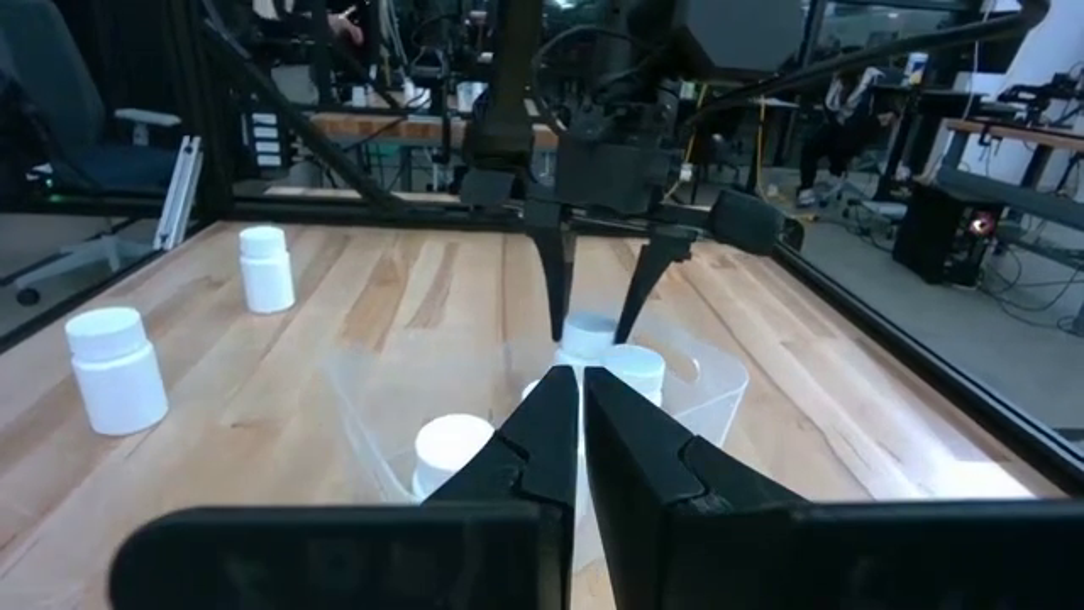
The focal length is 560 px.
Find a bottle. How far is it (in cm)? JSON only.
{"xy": [265, 256], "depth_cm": 48.1}
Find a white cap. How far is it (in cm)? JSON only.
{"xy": [107, 336], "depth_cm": 31.7}
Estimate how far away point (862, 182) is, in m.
4.344
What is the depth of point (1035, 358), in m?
2.460
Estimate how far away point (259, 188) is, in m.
0.815
